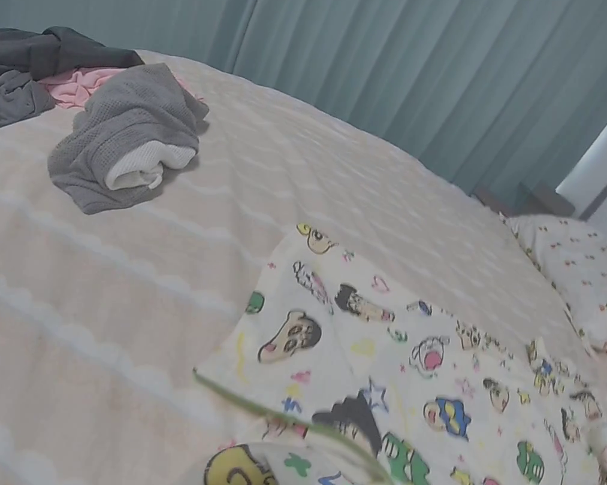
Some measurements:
deeper object, the spot at x=87, y=358 vs the spot at x=518, y=197: spot at x=518, y=197
the spot at x=57, y=308 vs the spot at x=119, y=457 farther: spot at x=57, y=308
more distant: the spot at x=141, y=155 or the spot at x=252, y=176: spot at x=252, y=176
the spot at x=269, y=203 camera depth (cm): 39
point-to-point distance the spot at x=87, y=358–the spot at x=141, y=155 (cm): 20
real distance the spot at x=119, y=457 to the spot at x=269, y=203 (cm): 32
